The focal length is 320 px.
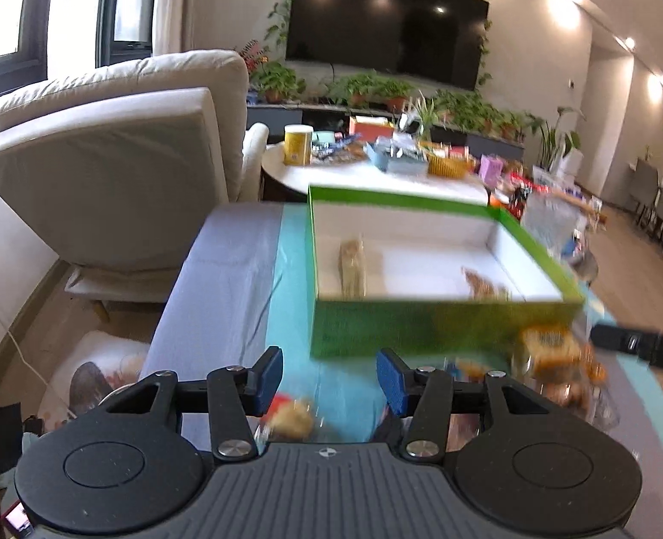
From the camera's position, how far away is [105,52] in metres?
1.081

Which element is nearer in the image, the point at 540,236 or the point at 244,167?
the point at 540,236

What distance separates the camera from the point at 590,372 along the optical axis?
0.236 m

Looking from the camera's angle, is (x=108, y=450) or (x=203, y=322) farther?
(x=203, y=322)

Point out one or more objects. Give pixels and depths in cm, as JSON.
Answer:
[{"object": "orange-brown snack bag", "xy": [483, 283], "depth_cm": 31.2}, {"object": "green box", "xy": [414, 332], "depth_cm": 24.1}, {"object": "long pale snack pack", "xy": [353, 267], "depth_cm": 33.6}, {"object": "beige sofa", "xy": [114, 165], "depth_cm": 43.1}]

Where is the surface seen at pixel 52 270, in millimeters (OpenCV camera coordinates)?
(-1099, -8, 909)

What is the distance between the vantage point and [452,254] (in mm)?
410

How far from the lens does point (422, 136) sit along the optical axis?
1182 mm

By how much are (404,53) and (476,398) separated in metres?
2.660

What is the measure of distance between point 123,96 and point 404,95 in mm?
2288

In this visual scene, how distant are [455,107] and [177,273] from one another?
2.470 metres

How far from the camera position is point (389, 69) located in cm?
212.7

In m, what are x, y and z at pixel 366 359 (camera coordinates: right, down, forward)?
(0.029, 0.074, 0.255)

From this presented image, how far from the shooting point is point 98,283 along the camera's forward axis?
74.1 centimetres

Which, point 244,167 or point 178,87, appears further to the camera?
point 244,167

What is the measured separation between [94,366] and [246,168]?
68.0cm

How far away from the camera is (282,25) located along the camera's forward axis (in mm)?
1849

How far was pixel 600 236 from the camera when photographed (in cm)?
208.5
